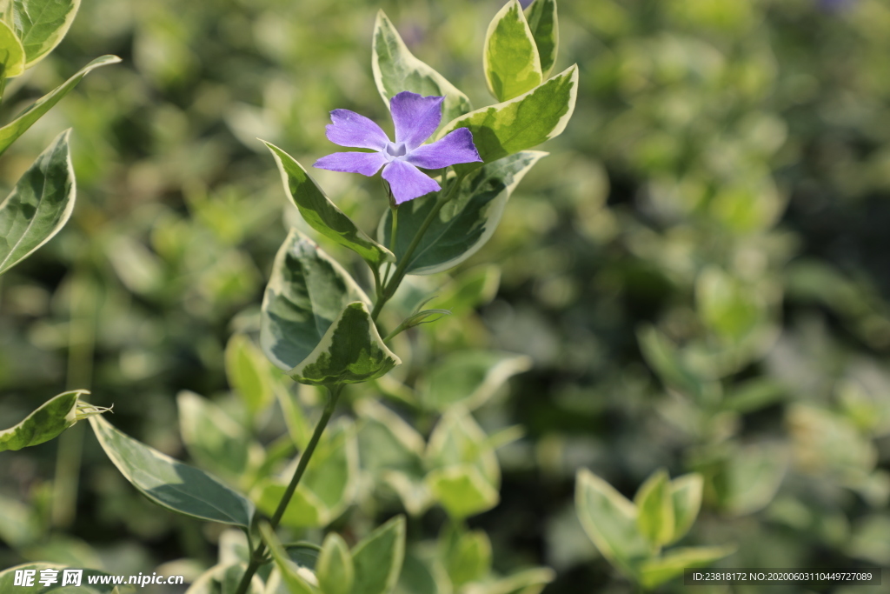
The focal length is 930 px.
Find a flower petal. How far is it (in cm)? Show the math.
Position in the image: (446, 150)
Edges: (406, 160), (474, 144)
Span in pixels = √((474 - 406)² + (160 - 144)²) = 70 px
Physical span ≈ 1.7 cm
Depth = focal length · physical span / span in pixels = 930 · 1.7 / 70 = 22.6 cm
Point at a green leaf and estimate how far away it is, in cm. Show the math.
Position in the image: (172, 479)
Edges: (89, 423), (249, 523)
Span in pixels = √((249 - 89)² + (523 - 423)²) = 189 px
Physical span ≈ 5.3 cm
Depth = focal length · physical span / span in pixels = 930 · 5.3 / 189 = 26.1 cm
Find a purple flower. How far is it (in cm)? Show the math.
Position in the image: (403, 148)
Edges: (320, 158), (474, 146)
Span in pixels = √((474 - 320)² + (158 - 146)²) = 154 px
Physical span ≈ 3.9 cm
Depth = focal length · physical span / span in pixels = 930 · 3.9 / 154 = 23.6 cm
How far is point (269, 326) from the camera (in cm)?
26.6
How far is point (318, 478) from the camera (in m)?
0.339
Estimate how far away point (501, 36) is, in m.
0.243
